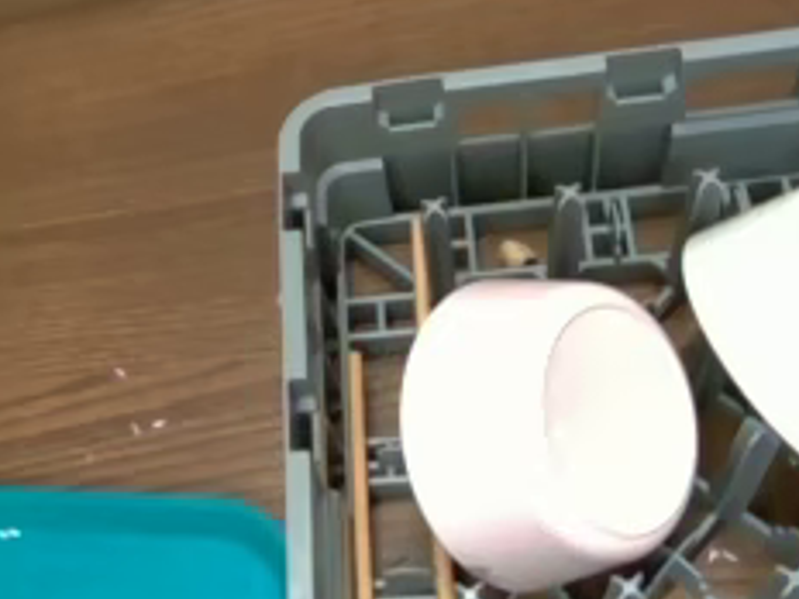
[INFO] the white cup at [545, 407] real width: 0.106 meters
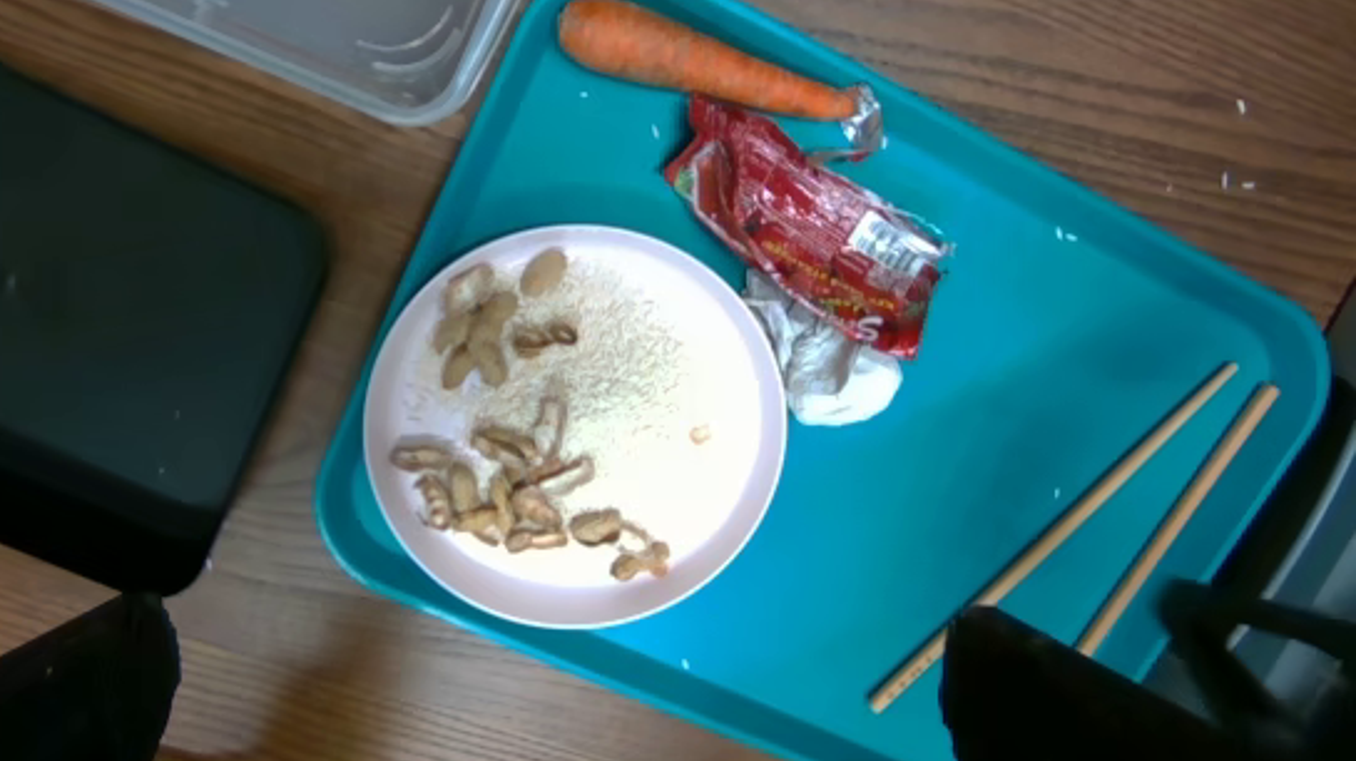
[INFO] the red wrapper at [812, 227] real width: 0.053 meters
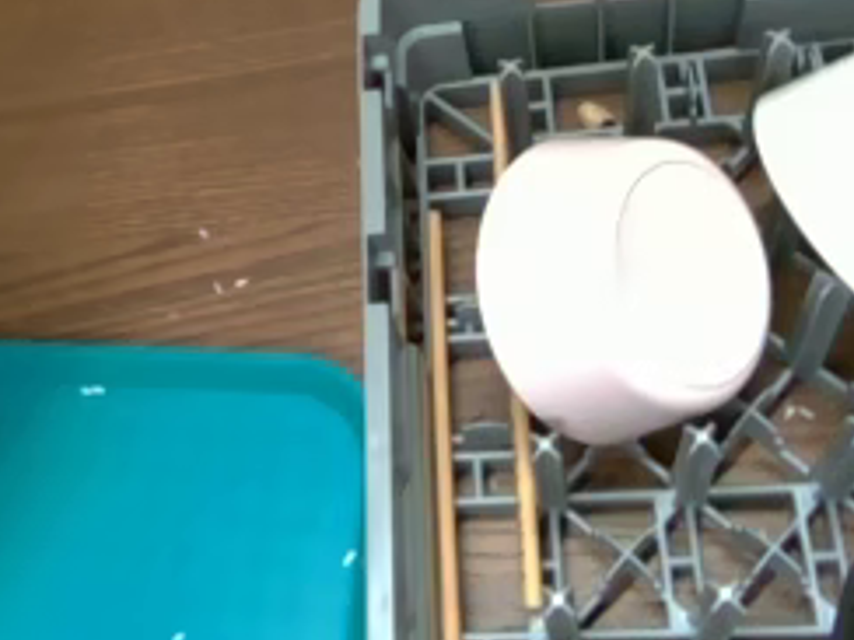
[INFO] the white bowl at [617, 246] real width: 0.107 meters
